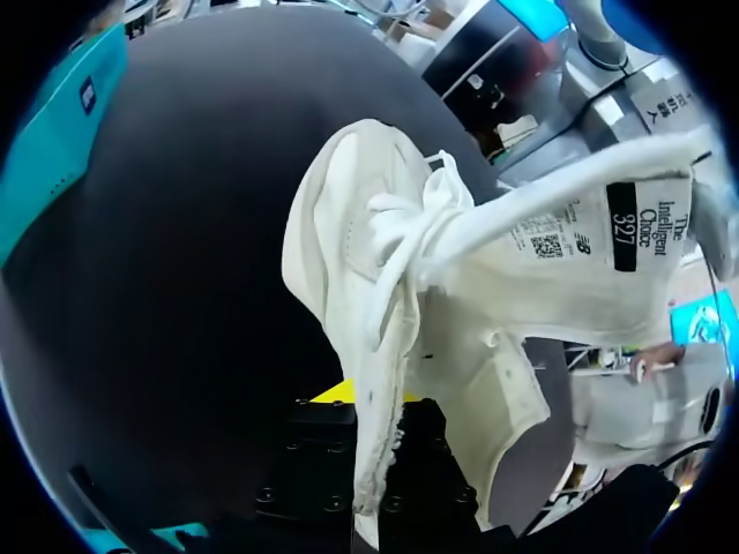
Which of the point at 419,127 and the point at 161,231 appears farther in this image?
the point at 419,127

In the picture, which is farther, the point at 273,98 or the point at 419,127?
the point at 419,127

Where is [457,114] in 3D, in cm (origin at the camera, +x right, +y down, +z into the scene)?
(78.0, -144.9, 163.2)

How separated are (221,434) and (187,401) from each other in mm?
40

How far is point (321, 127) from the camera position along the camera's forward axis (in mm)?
259

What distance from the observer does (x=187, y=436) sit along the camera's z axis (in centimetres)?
13.4

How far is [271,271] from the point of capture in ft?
0.66

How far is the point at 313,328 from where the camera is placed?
206 mm

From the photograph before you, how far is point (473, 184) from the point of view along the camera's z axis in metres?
0.36

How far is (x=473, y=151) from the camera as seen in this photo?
391mm

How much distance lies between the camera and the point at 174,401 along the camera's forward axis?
13.9 cm

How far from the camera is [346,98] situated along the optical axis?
11.48 inches

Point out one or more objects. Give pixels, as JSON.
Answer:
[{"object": "tongue", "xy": [543, 259]}]

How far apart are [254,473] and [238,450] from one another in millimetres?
27

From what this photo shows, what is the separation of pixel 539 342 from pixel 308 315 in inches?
15.43

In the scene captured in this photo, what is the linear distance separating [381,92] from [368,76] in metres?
0.06

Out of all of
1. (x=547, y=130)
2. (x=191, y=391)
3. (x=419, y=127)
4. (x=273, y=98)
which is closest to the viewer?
(x=191, y=391)

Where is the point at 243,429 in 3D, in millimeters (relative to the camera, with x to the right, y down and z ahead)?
(-104, 123, 159)
